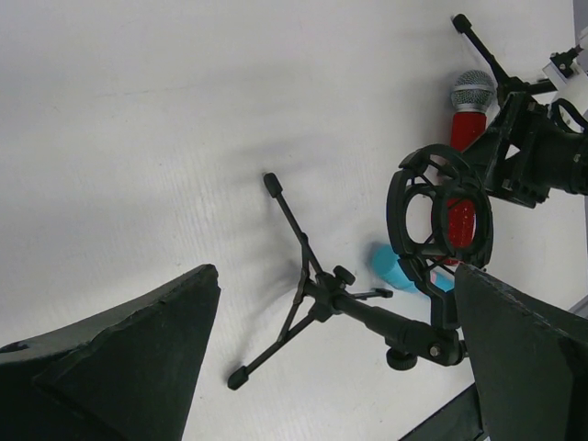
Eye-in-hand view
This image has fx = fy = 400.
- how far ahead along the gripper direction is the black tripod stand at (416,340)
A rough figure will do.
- 25mm
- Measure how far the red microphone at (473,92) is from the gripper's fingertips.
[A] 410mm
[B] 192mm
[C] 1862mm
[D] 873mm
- [A]
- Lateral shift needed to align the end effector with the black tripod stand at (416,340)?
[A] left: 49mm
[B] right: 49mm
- [B]
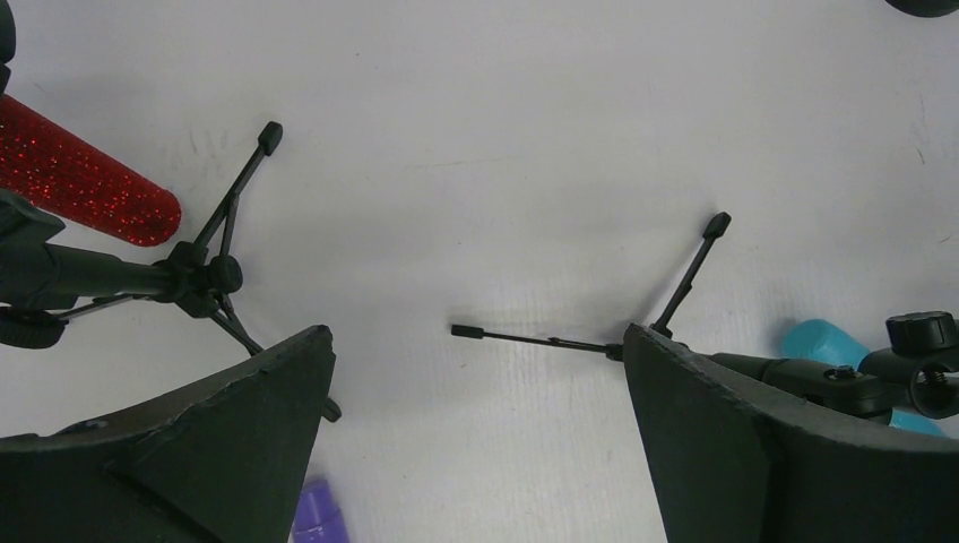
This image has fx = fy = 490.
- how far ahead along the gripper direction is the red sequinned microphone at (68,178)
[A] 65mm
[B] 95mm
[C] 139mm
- [B]
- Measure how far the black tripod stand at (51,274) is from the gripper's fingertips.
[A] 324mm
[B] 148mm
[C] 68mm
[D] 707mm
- [B]
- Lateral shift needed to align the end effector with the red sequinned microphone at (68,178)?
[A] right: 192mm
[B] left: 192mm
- [B]
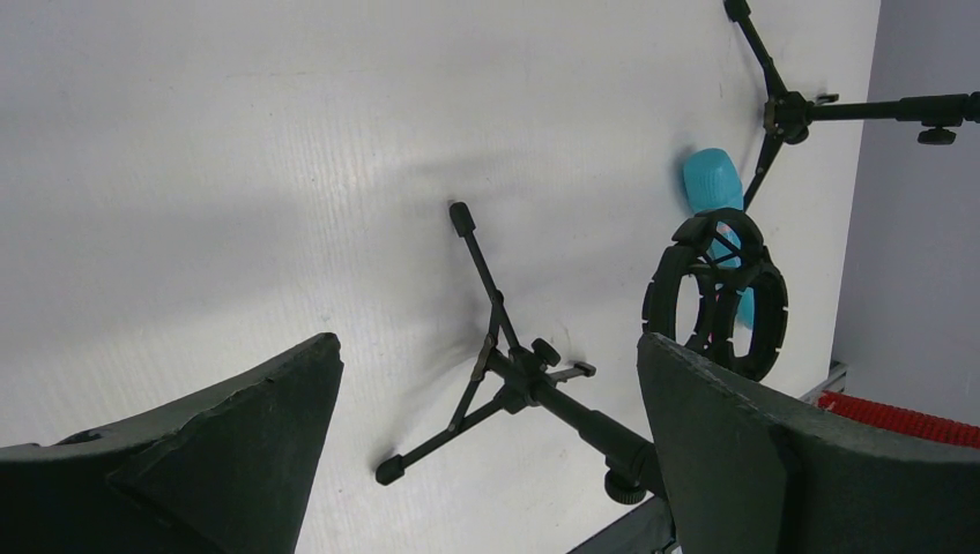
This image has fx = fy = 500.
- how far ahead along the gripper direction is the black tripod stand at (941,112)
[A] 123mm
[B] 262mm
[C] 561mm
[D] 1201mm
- [B]
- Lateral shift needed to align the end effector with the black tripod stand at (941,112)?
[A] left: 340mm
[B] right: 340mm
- [B]
